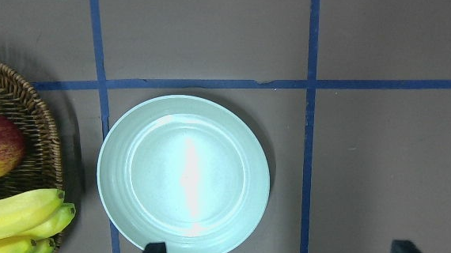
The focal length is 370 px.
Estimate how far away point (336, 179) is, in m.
0.441
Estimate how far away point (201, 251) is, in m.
0.450
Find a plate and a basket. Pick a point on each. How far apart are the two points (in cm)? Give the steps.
Plate: at (184, 176), depth ≈ 44.3 cm
Basket: at (16, 100), depth ≈ 42.6 cm
Difference in the image plane ≈ 21.2 cm
Depth difference = 44.3 − 42.6 = 1.7 cm
Straight-line distance = √(difference in the image plane² + depth difference²) = √(21.2² + 1.7²) = 21.3 cm
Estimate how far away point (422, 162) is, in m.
0.431
